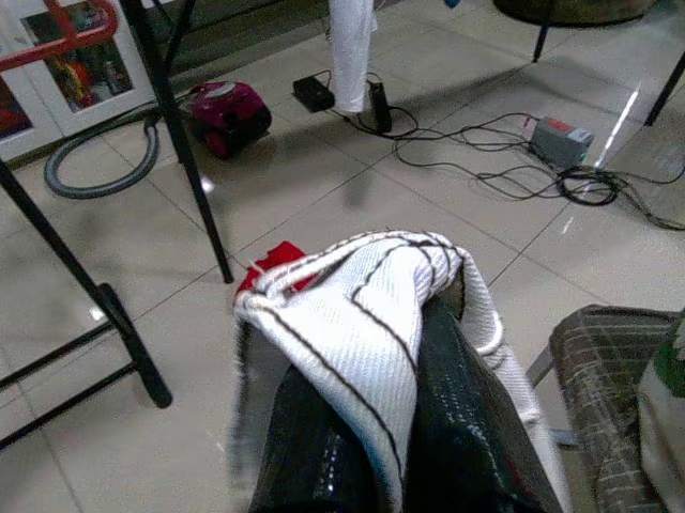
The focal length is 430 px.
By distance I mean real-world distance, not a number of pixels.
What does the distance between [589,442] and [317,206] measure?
0.945 meters

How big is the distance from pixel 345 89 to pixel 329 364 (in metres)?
0.832

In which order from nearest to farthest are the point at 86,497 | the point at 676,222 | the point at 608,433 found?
1. the point at 608,433
2. the point at 86,497
3. the point at 676,222

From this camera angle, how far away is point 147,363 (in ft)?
3.109

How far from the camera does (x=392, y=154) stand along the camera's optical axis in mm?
1414

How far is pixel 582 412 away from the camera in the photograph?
18.54 inches

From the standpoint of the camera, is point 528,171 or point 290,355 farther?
point 528,171

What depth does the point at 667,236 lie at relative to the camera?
1124mm

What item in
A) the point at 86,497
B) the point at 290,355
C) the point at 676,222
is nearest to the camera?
the point at 290,355

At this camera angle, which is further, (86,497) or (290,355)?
(86,497)

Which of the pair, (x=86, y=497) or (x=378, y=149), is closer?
(x=86, y=497)

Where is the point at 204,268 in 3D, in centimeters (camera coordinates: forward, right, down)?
(114.4, -36.7, 4.5)

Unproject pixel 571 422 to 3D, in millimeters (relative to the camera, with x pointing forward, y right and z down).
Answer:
(484, 259, 194)

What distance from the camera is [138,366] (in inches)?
37.10

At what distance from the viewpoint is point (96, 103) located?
1.550 meters

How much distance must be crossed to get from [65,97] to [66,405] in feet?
3.636

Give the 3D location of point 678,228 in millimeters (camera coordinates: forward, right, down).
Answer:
(1141, 895, -63)

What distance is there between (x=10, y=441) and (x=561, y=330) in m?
1.041

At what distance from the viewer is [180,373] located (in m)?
0.939

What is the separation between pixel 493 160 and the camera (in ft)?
4.471

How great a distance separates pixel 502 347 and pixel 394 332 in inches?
1.98

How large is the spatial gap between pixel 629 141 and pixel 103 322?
65.08 inches

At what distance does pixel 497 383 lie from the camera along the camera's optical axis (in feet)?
0.201
